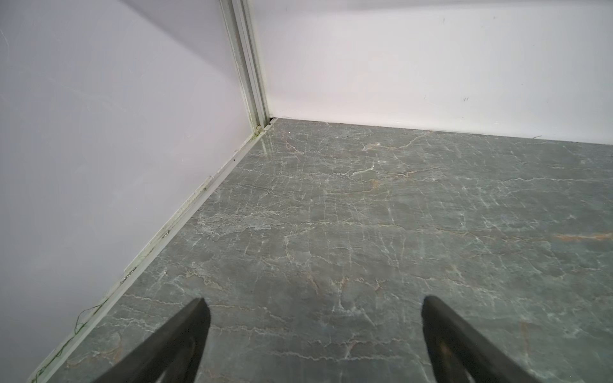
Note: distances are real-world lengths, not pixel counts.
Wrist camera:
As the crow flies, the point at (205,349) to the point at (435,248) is 9.0 in.
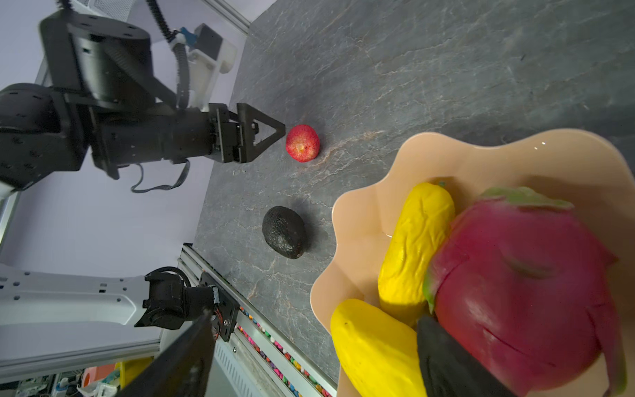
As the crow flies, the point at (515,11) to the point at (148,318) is 25.6 in.
